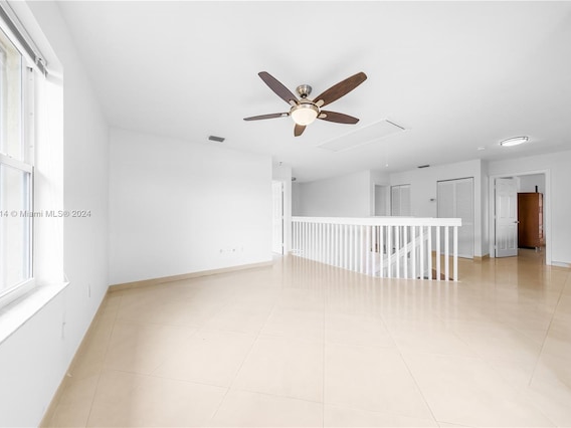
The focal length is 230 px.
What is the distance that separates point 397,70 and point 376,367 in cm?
223

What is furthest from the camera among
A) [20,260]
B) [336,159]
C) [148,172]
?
[336,159]

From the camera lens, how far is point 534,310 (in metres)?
2.40

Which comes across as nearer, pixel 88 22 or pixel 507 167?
pixel 88 22

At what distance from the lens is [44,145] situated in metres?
1.32

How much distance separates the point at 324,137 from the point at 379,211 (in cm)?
467

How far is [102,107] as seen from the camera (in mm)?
2517

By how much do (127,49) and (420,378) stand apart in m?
2.93

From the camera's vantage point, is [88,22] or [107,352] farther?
[107,352]

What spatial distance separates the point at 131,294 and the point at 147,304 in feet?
1.72

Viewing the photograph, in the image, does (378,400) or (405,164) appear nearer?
(378,400)

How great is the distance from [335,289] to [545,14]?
2882mm

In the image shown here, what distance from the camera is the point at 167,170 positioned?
11.4 feet

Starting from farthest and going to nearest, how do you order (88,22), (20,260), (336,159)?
(336,159), (88,22), (20,260)

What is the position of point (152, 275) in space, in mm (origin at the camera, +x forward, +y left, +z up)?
(3346, 1911, -887)

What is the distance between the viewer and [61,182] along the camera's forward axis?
135cm

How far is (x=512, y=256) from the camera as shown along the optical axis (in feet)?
18.1

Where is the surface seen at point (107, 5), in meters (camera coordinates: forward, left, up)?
(1.33, 1.02, 1.19)

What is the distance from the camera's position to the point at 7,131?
1.15m

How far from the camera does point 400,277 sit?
3867mm

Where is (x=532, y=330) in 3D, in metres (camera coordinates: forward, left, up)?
(2.01, -2.09, -0.98)

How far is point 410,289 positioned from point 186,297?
284 cm

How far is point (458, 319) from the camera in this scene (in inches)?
86.7
